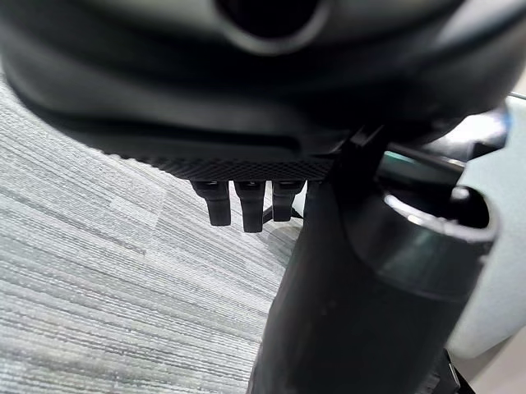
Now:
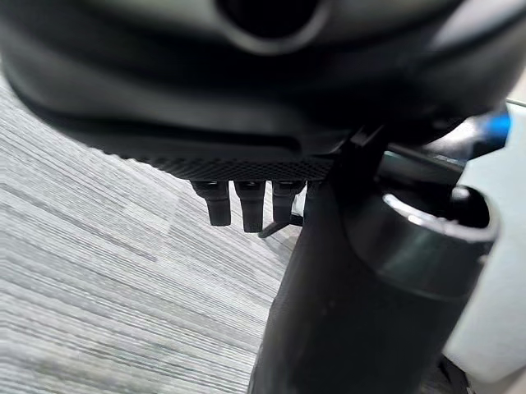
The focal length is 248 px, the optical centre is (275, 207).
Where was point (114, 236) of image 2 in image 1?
[101, 230]
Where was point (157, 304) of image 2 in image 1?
[147, 295]
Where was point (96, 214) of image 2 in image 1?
[81, 209]
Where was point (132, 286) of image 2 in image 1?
[122, 278]
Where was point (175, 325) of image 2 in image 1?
[166, 315]
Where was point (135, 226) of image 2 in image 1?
[122, 219]
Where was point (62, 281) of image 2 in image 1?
[50, 276]
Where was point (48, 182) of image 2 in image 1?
[31, 178]
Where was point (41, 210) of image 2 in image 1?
[25, 206]
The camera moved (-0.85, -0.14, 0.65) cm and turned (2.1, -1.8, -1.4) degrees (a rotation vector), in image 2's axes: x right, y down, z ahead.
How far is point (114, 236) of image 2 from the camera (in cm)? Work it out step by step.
In image 1: (101, 230)
Lens distortion: small
Without the rotation = (101, 230) rotated by (-2.1, 1.8, 1.4) degrees = (111, 235)
Parallax in x = 111 - 114 = -3 px, too small to triangulate
Depth by eye ≈ 36.1 cm
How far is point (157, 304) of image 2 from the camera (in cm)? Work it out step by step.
In image 1: (147, 295)
Lens distortion: small
Without the rotation = (147, 295) rotated by (-2.1, 1.8, 1.4) degrees = (153, 301)
Parallax in x = 153 - 157 = -4 px, too small to triangulate
Depth by eye ≈ 34.0 cm
